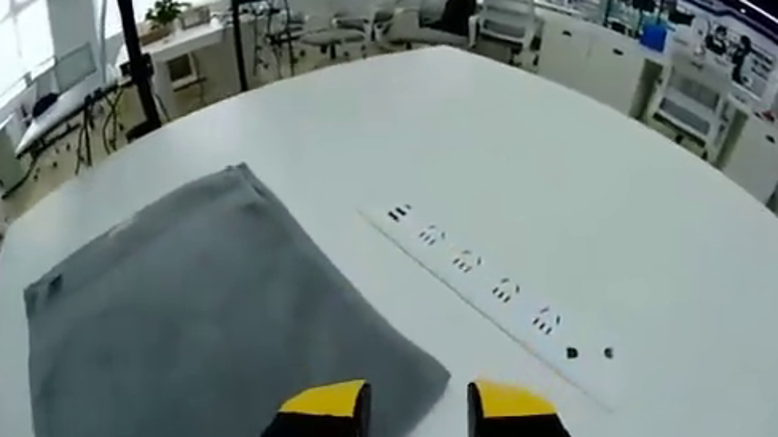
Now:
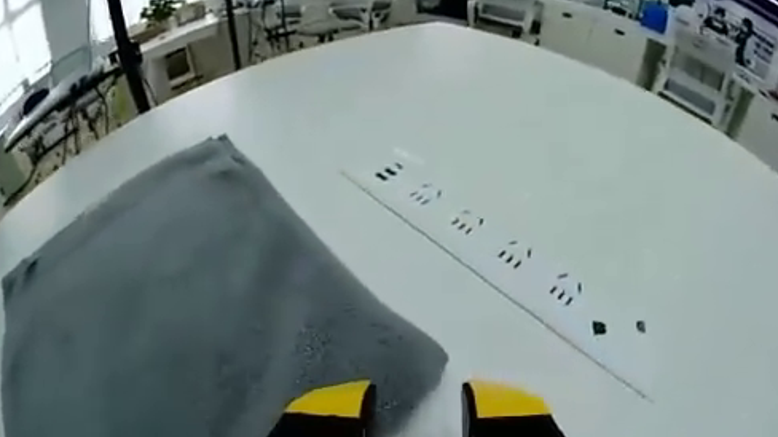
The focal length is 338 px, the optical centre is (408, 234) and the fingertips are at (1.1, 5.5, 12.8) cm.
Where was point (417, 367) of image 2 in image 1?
[425, 384]
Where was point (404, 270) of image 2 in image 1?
[414, 303]
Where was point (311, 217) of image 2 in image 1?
[335, 255]
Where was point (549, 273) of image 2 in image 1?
[533, 307]
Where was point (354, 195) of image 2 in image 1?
[370, 234]
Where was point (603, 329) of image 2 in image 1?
[575, 353]
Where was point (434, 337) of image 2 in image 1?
[438, 358]
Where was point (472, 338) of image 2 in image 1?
[470, 360]
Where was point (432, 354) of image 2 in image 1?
[436, 374]
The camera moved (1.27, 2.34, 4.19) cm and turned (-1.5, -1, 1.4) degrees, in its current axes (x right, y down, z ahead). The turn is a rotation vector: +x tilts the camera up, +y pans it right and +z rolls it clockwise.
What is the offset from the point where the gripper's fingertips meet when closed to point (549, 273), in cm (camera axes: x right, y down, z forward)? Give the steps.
Same point in image 1: (533, 307)
Lens distortion: too large to triangulate
Depth by eye ≈ 20.8 cm
Right of the camera ≈ 9.3 cm
Down from the camera ≈ 2.6 cm
From the fingertips = (right, down, depth) - fingertips = (9.3, 2.6, 20.8) - (1.1, 5.5, 12.8) = (8.2, -2.9, 8.0) cm
Between the fingers? no
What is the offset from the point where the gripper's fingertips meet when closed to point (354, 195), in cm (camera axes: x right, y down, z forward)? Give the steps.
Same point in image 1: (370, 234)
Lens distortion: small
Without the rotation = (370, 234) rotated by (1.5, 1, -1.4) degrees = (376, 226)
Shift in y = 226 - 195 = 31 px
Pixels from centre = 226 - 234 = -8 px
Depth = (focal length * move down - pixels from centre * move ahead) / shift = (338 * 2.34 - (-8) * 4.19) / 31 = (790.92 - (-33.52)) / 31 = 824.44 / 31 = 26.6 cm
Right of the camera = (x - centre x) * depth / focal length = (354 - 408) * 26.6 / 338 = -4.2 cm
Down from the camera = (y - centre y) * depth / focal length = (195 - 234) * 26.6 / 338 = -3.1 cm
From the fingertips = (right, down, depth) - fingertips = (-4.2, -3.1, 26.6) - (1.1, 5.5, 12.8) = (-5.3, -8.6, 13.8) cm
Between the fingers? no
